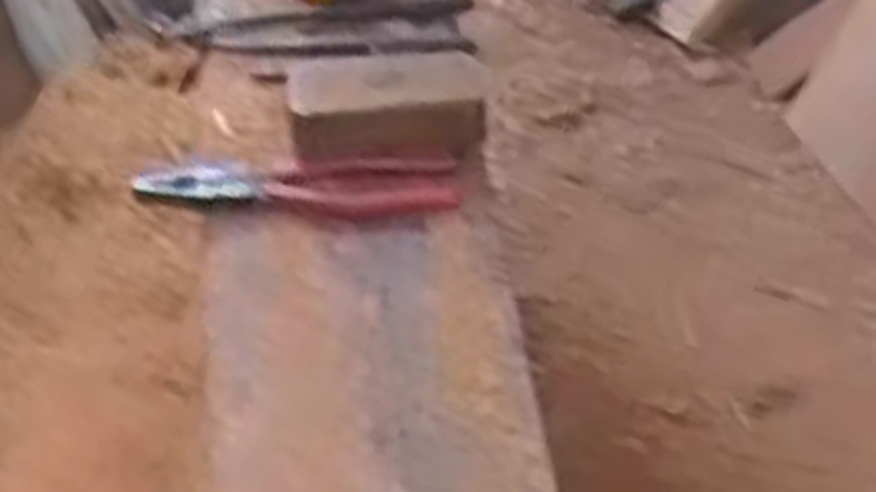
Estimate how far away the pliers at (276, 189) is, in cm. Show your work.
Edge pixels: (130, 187), (461, 189)
Physical size across the line of sight ~ 20.9 cm
Size in pixels = sqrt((461 - 130)**2 + (189 - 187)**2) = 331 px
Focal length ~ 1500 px
Depth = focal length * physical size / size in pixels = 1500 * 20.9 / 331 = 94.7 cm
